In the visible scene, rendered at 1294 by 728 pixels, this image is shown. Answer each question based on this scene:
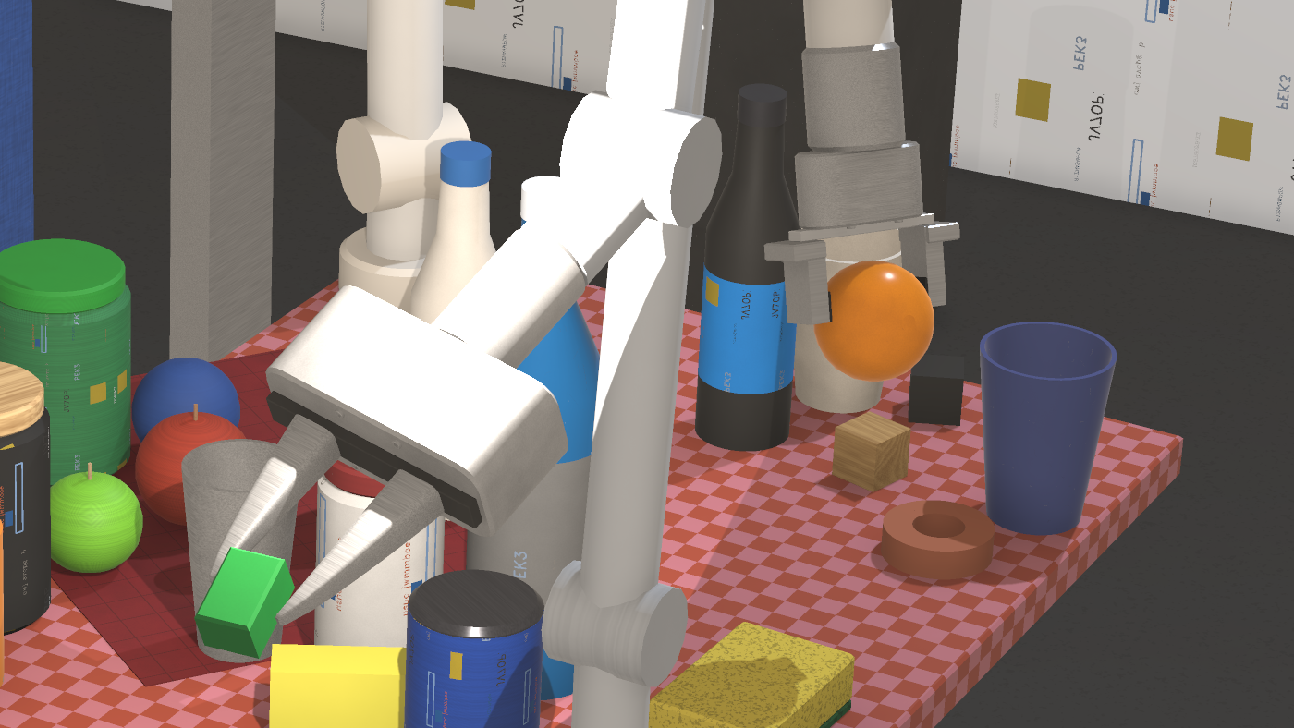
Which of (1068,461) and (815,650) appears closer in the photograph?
(815,650)

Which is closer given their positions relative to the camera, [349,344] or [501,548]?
[349,344]

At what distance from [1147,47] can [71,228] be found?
3.729ft

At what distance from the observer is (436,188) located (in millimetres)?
3211

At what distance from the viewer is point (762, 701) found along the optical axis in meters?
2.715

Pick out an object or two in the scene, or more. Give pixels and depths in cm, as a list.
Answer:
- bottle (748, 289): 302.8 cm

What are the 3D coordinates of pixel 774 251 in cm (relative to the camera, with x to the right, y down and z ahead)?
(7.1, -6.2, 271.9)

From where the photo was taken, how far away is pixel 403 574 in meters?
2.733

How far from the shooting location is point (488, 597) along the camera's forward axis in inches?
104.43

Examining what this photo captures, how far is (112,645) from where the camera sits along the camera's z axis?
2.809m

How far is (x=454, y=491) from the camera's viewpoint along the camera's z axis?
220.5 cm

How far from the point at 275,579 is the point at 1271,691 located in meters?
2.189

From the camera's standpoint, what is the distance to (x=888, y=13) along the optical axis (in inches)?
107.26

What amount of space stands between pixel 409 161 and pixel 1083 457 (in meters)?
0.509

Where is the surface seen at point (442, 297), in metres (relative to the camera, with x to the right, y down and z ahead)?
(-0.122, -0.039, 2.912)

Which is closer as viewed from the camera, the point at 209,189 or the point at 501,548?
the point at 501,548

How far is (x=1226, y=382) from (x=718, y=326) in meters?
1.845

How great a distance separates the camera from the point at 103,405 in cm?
296.6
